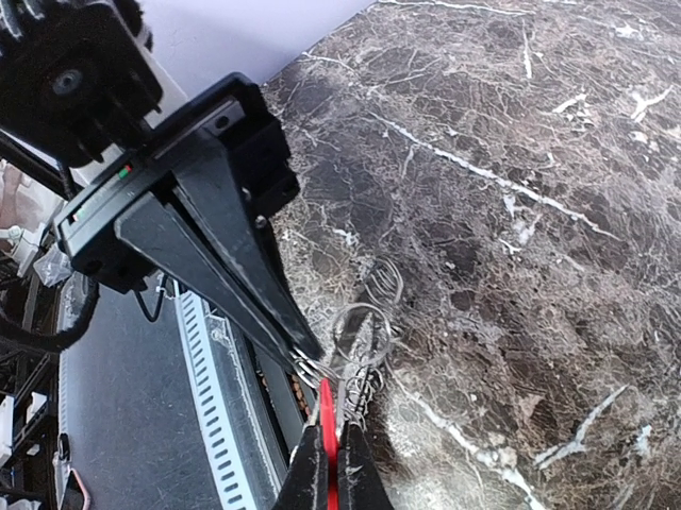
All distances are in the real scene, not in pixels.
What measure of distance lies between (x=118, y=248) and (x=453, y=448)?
21.2cm

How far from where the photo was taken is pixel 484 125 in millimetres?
291

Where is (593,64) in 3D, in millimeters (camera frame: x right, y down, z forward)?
(252, -184, 253)

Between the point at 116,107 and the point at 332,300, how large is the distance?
0.238 m

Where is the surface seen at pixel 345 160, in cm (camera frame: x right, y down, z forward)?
(1.5, -9.7, 36.3)

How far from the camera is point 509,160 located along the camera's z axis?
264 mm

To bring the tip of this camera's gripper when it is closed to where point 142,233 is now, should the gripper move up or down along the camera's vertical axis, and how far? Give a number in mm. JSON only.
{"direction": "up", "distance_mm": 59}

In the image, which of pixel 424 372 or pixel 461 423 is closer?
pixel 461 423

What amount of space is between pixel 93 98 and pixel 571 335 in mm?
253

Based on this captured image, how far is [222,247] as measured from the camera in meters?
0.111

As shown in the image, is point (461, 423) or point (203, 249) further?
point (461, 423)

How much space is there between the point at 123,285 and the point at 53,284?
704 mm

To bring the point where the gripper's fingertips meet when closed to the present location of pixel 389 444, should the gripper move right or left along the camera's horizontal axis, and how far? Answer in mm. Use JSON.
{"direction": "right", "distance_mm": 39}

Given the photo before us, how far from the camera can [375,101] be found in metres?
0.384

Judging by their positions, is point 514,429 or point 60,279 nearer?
point 514,429

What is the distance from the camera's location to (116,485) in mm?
327

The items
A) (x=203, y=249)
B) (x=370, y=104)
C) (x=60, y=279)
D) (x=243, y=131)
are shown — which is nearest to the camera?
(x=203, y=249)

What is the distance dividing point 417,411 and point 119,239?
0.655 ft

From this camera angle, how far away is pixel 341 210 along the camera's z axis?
1.099ft

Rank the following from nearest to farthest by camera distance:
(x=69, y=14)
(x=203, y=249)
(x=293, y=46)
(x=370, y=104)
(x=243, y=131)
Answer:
(x=69, y=14)
(x=203, y=249)
(x=243, y=131)
(x=370, y=104)
(x=293, y=46)

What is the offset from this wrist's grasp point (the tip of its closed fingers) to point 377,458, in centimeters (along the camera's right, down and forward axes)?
(3.1, 8.4, 12.4)

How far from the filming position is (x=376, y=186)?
0.326m

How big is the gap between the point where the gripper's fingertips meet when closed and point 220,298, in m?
0.054

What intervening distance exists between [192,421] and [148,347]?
132mm

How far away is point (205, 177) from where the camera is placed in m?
0.113

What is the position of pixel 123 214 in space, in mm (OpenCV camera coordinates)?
(-70, -14, 110)

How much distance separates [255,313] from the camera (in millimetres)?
110
